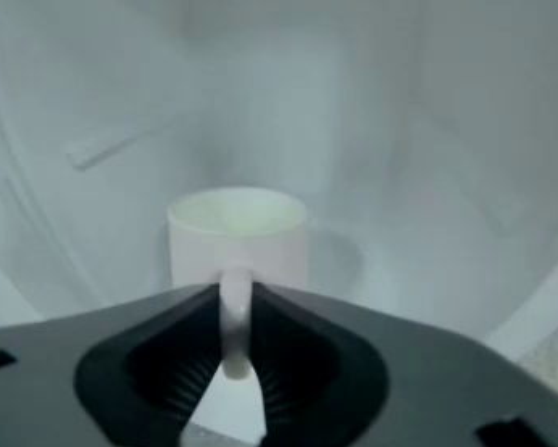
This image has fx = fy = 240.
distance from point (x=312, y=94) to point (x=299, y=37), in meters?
0.05 m.
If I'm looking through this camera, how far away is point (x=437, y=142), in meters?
0.19 m.
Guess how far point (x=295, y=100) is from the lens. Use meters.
0.21 m.
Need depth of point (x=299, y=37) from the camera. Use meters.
0.18 m.
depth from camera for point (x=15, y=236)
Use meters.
0.10 m.
